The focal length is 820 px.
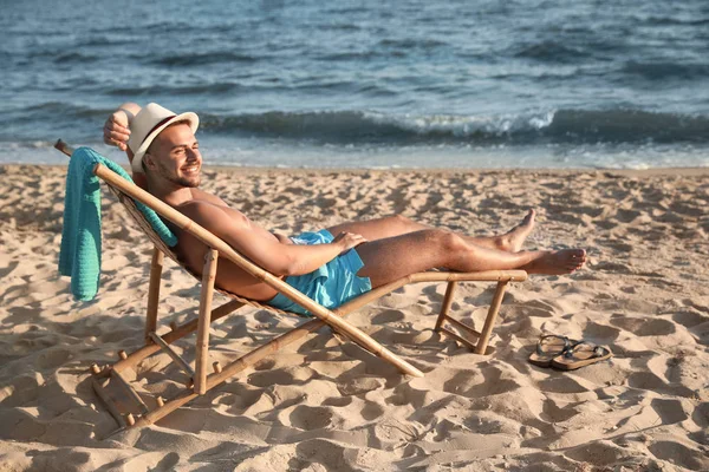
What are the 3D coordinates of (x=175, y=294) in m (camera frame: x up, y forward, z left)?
(-0.34, 4.79, 1.05)

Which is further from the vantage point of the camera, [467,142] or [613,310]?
[467,142]

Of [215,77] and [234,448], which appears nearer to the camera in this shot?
[234,448]

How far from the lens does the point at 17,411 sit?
3.27 metres

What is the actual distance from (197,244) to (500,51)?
13.1 m

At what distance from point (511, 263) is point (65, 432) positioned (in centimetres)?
204

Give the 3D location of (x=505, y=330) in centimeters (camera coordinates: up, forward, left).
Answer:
(-48, 412, -76)

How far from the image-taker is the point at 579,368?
3.60 m

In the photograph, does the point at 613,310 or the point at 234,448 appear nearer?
the point at 234,448

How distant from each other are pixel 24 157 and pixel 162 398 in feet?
25.1

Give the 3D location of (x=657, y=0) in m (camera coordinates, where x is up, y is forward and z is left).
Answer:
(5.45, 18.92, -7.00)

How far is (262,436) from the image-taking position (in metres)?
3.05

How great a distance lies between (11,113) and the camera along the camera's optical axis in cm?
1276

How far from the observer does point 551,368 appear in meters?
3.63

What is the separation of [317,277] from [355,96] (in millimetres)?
9832

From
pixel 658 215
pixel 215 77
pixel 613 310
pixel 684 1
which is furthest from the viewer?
pixel 684 1

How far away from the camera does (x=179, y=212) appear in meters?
3.00

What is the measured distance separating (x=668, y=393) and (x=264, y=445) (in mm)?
1665

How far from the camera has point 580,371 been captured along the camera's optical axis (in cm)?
358

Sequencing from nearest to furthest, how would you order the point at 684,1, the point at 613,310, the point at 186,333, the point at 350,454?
the point at 350,454
the point at 186,333
the point at 613,310
the point at 684,1

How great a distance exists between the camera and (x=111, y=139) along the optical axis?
3.40 meters

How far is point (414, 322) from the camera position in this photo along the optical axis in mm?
4230

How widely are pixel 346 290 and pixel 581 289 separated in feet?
5.93
